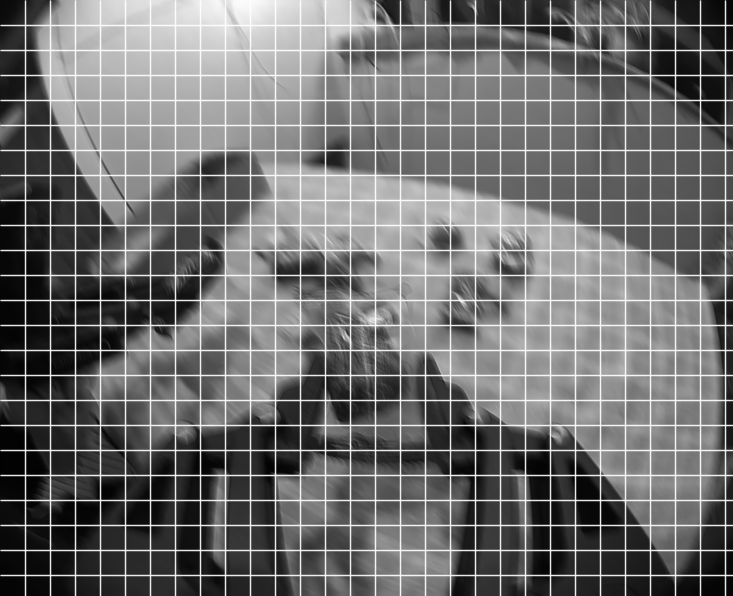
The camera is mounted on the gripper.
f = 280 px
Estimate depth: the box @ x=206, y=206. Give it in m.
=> 0.277 m
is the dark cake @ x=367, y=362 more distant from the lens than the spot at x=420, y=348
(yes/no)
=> no
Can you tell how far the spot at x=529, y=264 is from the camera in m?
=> 0.208 m
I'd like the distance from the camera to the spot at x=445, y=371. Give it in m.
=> 0.176 m
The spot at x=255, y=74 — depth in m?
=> 0.443 m
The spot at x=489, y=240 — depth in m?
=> 0.243 m
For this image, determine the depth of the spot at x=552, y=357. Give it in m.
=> 0.165 m
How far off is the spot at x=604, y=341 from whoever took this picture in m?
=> 0.160 m
